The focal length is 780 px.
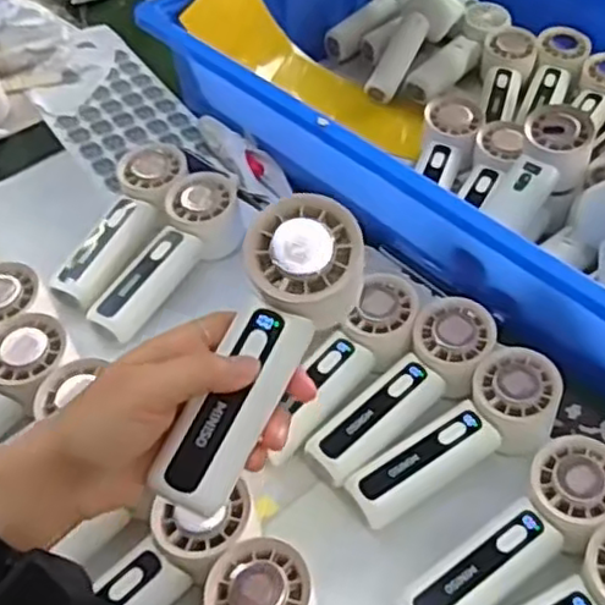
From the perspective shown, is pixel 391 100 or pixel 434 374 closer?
pixel 434 374

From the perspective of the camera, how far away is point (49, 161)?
30.43 inches

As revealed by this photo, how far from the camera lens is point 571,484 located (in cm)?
46.2

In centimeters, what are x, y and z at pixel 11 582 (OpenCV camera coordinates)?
(-11.8, 11.5, 34.0)

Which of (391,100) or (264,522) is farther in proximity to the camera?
(391,100)

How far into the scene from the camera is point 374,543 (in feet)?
1.658

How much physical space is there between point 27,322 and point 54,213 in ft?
0.534

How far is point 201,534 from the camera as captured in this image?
1.508ft

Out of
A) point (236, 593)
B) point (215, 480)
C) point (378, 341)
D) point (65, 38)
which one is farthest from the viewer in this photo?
point (65, 38)

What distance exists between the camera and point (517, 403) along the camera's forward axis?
0.506 m

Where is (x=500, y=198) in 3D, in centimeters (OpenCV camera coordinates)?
(16.5, -8.6, 63.1)

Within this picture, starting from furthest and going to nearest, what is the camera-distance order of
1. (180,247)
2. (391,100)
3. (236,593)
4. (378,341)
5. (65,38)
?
(65,38), (391,100), (180,247), (378,341), (236,593)

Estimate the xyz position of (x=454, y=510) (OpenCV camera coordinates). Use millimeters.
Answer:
(100, 135, 509)

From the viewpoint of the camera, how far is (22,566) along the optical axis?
34.1 cm

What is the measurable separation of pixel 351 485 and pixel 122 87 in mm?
544

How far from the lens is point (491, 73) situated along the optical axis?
0.820 m

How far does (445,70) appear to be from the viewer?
0.842 metres

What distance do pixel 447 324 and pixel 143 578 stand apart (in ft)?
0.829

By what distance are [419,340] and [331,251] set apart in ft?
0.616

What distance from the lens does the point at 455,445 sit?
504mm

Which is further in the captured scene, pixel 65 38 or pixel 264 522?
pixel 65 38

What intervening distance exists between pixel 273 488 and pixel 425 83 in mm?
486
